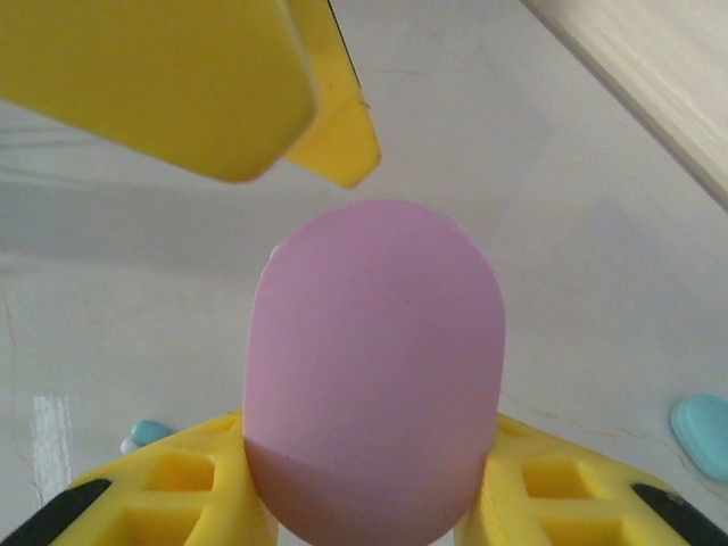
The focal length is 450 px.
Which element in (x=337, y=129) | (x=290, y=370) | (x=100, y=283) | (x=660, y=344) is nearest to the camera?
(x=290, y=370)

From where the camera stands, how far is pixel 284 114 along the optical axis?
5.1 cm

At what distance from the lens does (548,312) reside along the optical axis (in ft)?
1.225

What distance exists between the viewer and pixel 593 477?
6.4cm

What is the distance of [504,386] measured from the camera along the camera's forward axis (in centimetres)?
33.4

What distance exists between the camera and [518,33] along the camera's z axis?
0.596m

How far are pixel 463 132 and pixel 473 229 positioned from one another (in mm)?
129

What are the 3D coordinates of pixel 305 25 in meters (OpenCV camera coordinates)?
(-0.015, -0.065, 0.117)

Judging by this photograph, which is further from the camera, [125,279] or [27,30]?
[125,279]

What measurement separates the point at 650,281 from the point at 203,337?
389 millimetres

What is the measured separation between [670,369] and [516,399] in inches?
5.49

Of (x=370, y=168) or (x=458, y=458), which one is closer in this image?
(x=458, y=458)

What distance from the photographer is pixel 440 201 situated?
0.421 m

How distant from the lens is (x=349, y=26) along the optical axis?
21.79 inches

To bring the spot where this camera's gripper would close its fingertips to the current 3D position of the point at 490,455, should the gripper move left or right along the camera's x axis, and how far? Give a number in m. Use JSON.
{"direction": "right", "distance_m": 0.019}

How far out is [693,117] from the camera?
1.637ft

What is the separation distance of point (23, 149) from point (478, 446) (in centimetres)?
47.7

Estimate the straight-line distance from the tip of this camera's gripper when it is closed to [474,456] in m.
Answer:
0.029

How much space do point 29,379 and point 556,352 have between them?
383 mm

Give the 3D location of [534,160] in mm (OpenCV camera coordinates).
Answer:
(181, -118, 468)

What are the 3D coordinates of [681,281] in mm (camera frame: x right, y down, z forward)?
(295, 8, 408)

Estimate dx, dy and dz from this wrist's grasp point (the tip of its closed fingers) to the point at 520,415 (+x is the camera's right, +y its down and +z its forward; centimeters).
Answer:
(11.4, 7.1, 23.1)

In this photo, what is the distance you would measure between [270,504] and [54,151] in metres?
0.450

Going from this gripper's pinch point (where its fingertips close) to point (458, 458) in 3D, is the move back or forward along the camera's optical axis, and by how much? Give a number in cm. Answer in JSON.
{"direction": "back", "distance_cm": 2.4}

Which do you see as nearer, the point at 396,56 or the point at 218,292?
the point at 218,292

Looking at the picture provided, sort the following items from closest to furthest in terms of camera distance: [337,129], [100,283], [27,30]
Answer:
[27,30] < [337,129] < [100,283]

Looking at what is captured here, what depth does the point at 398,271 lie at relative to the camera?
0.064 m
